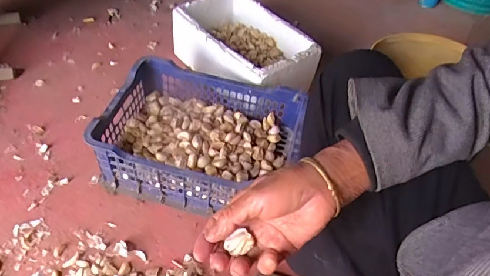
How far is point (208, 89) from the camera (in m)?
0.708
